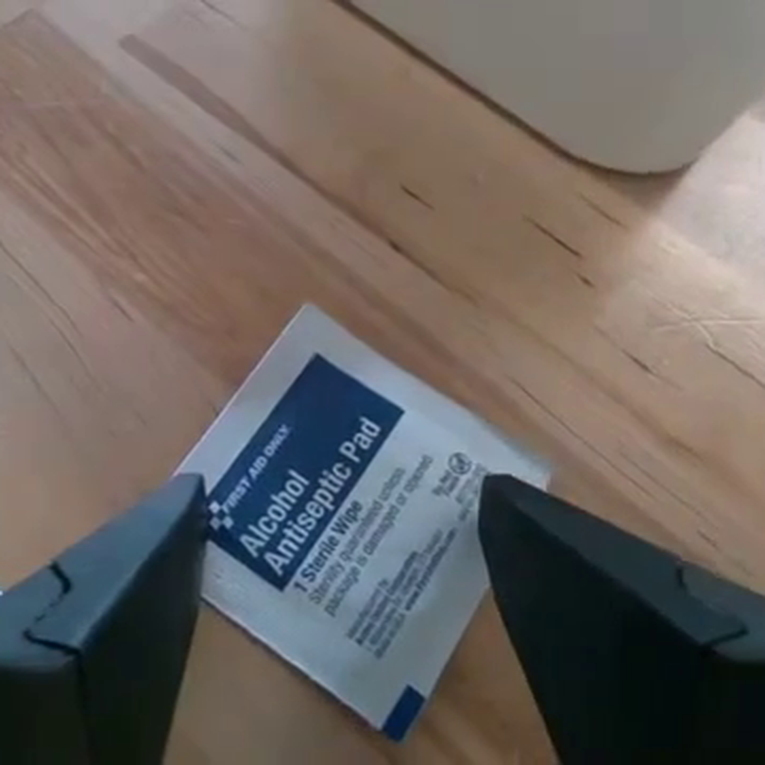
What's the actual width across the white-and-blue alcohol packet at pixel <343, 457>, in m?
0.051 m

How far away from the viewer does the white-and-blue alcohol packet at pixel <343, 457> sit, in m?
0.116 m

